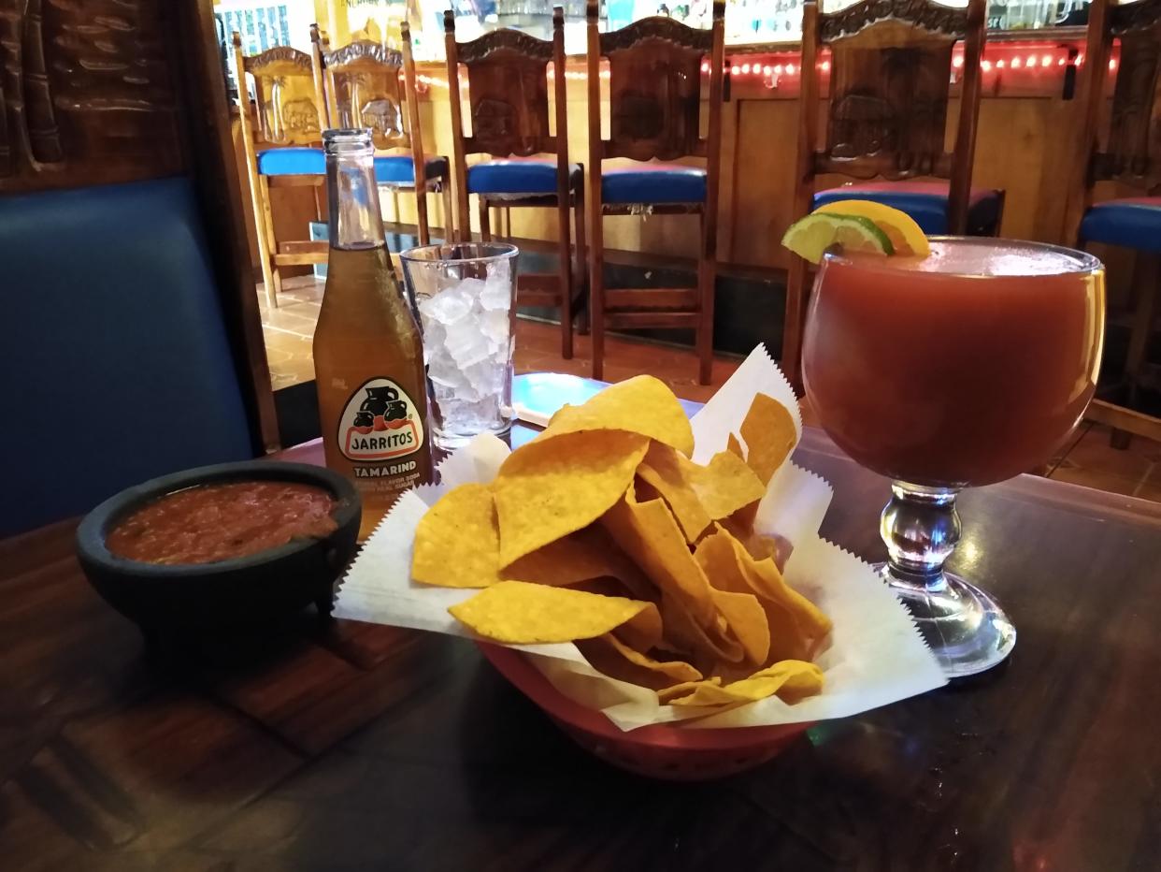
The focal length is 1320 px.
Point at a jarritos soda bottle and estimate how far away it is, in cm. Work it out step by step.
Pixel: (367, 343)
Edge pixels: (346, 130), (374, 528)
Size in pixels = √((374 - 346)² + (528 - 130)²) = 399 px
Physical size ≈ 21.2 cm
Depth = focal length × physical size / size in pixels = 1320 × 21.2 / 399 = 70.1 cm
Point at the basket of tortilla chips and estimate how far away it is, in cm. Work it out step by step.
Pixel: (624, 576)
Edge pixels: (393, 512), (936, 670)
Size in pixels = √((936 - 393)² + (670 - 512)²) = 566 px
Physical size ≈ 22.9 cm
Depth = focal length × physical size / size in pixels = 1320 × 22.9 / 566 = 53.4 cm
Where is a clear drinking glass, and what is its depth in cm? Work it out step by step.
Pixel: (953, 398)
Edge pixels: (945, 670), (966, 240)
Size in pixels = √((966 - 945)² + (670 - 240)²) = 431 px
Physical size ≈ 20.1 cm
Depth = focal length × physical size / size in pixels = 1320 × 20.1 / 431 = 61.6 cm
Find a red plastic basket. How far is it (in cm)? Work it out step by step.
Pixel: (647, 739)
Edge pixels: (480, 649), (775, 756)
Size in pixels = √((775 - 480)² + (756 - 649)²) = 314 px
Physical size ≈ 11.6 cm
Depth = focal length × physical size / size in pixels = 1320 × 11.6 / 314 = 48.8 cm
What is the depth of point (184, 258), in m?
1.025
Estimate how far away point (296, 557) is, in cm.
55.7
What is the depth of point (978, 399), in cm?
60.6
